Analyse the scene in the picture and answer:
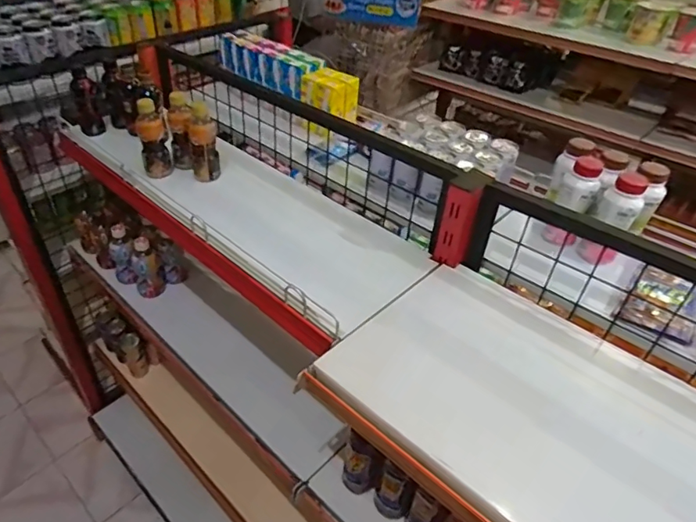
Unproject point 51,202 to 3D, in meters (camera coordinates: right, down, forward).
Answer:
(-0.797, -0.158, 1.249)

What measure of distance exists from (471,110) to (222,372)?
2048mm

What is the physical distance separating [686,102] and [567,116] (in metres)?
0.365

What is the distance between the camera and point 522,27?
1841 mm

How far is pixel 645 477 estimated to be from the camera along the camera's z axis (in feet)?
1.972

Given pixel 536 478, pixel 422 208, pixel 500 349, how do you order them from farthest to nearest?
pixel 422 208, pixel 500 349, pixel 536 478

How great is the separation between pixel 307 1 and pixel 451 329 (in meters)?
2.328

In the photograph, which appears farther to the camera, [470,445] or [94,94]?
[94,94]

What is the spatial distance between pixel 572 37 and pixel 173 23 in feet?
4.537

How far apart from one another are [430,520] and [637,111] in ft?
5.754

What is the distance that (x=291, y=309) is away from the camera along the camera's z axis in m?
0.706

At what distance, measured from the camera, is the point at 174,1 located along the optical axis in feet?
4.110

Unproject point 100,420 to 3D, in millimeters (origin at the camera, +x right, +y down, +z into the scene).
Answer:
(-816, 527, 1542)

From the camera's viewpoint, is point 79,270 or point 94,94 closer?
point 94,94

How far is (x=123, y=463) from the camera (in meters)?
1.505

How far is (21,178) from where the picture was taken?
3.813 feet

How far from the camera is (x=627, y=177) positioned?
0.772m

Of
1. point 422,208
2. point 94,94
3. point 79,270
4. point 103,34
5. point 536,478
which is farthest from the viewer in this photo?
point 79,270

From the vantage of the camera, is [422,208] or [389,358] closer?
[389,358]

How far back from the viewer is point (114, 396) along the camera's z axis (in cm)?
163.8

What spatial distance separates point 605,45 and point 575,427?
5.337 ft

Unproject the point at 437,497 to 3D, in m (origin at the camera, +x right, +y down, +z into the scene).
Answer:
(0.116, 0.317, 0.677)

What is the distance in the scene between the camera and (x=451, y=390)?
685mm
